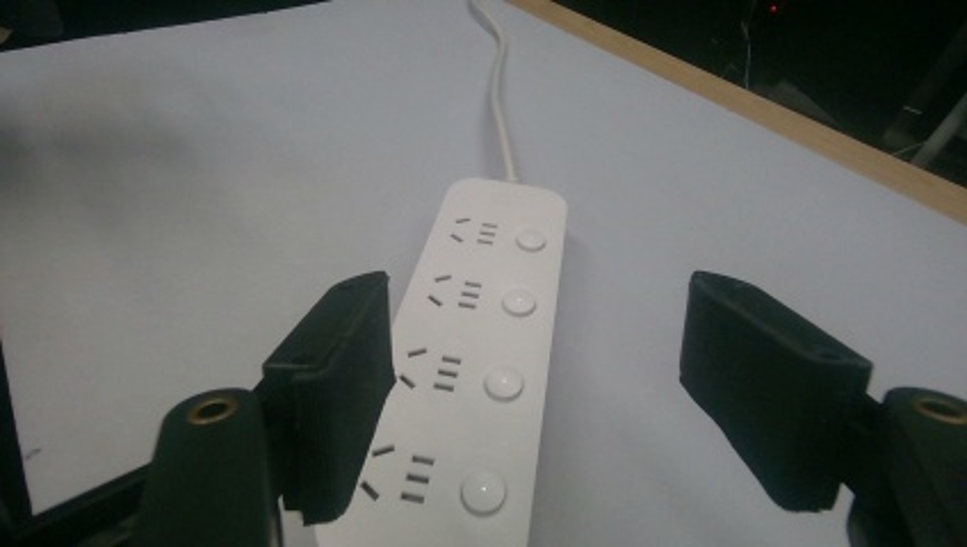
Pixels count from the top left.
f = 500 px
Is the round button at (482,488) less than 3.1cm in width?
a) Yes b) No
a
the spot where the round button at (482,488) is: what camera-relative move (left/right, up/down, forward/back) gets the power strip at (445,495) there? Use cm.
1.2cm right, 0.2cm up and 0.1cm forward
